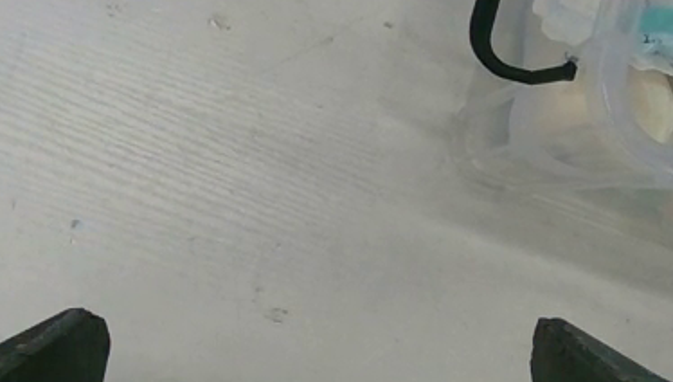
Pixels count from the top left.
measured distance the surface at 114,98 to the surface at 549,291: 8 in.
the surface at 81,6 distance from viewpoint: 12 in.
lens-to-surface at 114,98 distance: 12 in.
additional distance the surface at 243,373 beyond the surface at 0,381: 8 in.
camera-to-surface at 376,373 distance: 13 in.
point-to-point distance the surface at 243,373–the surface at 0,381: 8 in.
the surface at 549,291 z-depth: 14 in.
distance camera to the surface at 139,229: 12 in.
